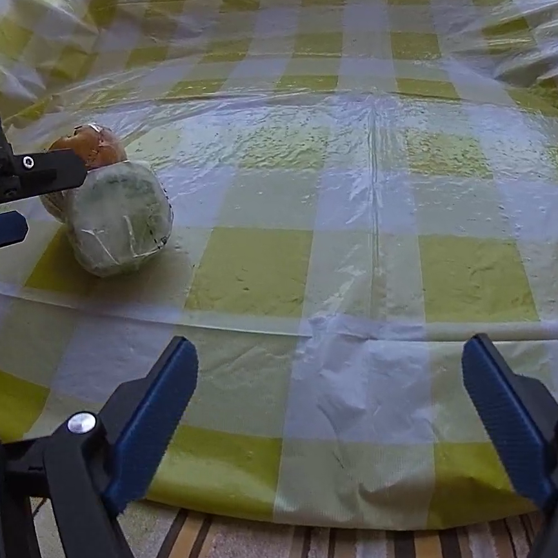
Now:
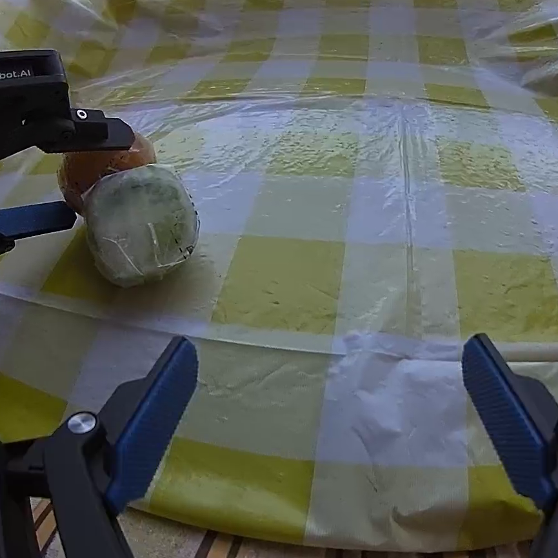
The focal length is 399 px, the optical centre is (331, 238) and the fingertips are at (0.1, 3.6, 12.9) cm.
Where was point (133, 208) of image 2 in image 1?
[111, 201]
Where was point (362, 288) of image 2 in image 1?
[329, 273]
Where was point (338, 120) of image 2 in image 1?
[309, 116]
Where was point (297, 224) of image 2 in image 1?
[267, 214]
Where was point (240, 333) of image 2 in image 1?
[212, 318]
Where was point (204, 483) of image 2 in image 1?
[177, 462]
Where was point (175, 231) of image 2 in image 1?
[150, 223]
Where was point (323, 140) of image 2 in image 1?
[294, 134]
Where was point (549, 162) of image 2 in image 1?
[518, 150]
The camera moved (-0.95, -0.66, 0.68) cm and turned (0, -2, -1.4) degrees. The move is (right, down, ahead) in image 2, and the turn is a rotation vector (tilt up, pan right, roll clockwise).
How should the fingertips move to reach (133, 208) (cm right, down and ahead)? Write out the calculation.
Match in image 1: (111, 201)
Lens distortion: too large to triangulate
Depth: about 17.9 cm
Right of the camera: about -9.7 cm
Down from the camera: about -1.5 cm
From the fingertips = (right, down, depth) - fingertips = (-9.7, -1.5, 17.9) - (0.1, 3.6, 12.9) = (-9.8, -5.1, 5.0) cm
Between the fingers? no
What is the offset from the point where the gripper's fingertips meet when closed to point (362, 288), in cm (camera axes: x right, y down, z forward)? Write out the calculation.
Match in image 1: (329, 273)
Lens distortion: small
Without the rotation = (329, 273) rotated by (0, 2, 1.4) degrees = (342, 273)
Disparity in x = 342 - 362 = -20 px
Pixels from centre = 342 - 331 = 11 px
Depth = (focal length * move right - pixels from centre * move ahead) / disparity = (399 * (-0.95) - 11 * 0.68) / (-20) = (-379.05 - 7.48) / (-20) = -386.53 / (-20) = 19.3 cm
Right of the camera = (x - centre x) * depth / focal length = (362 - 331) * 19.3 / 399 = 1.5 cm
Down from the camera = (y - centre y) * depth / focal length = (288 - 238) * 19.3 / 399 = 2.4 cm
From the fingertips = (right, down, depth) - fingertips = (1.5, 2.4, 19.3) - (0.1, 3.6, 12.9) = (1.4, -1.2, 6.4) cm
Between the fingers? no
